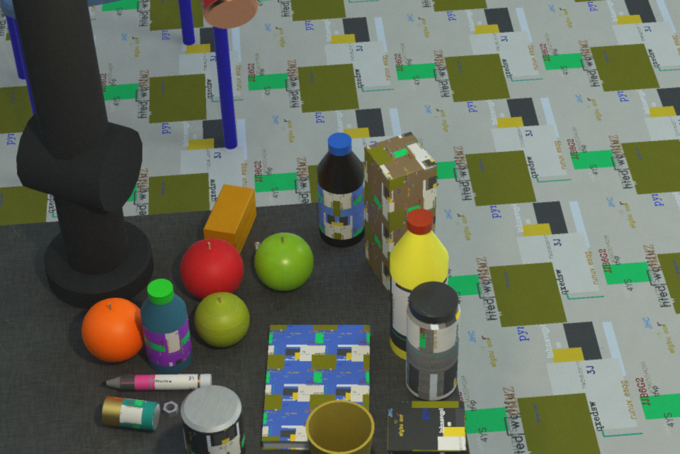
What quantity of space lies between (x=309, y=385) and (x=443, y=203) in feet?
4.500

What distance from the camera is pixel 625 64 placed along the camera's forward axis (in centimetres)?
348.3

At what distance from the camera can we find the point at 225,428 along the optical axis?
65.81 inches

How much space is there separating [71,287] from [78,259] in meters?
0.037

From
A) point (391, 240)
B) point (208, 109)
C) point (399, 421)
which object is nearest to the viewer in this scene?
point (399, 421)

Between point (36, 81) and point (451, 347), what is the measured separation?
55.8 cm

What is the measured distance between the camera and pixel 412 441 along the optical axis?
1767mm

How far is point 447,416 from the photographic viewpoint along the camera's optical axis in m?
1.791

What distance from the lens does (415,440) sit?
69.61 inches

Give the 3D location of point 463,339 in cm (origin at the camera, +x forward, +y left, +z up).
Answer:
(290.6, -23.1, -20.9)

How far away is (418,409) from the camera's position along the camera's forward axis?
5.905ft

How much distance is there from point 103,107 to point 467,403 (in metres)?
1.194

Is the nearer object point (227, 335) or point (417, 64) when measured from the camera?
point (227, 335)

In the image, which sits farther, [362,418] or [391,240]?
[391,240]

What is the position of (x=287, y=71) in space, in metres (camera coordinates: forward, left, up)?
(3.491, 0.117, 0.349)

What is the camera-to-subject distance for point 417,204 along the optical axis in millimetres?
1887

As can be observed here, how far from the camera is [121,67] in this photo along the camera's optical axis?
3513 mm
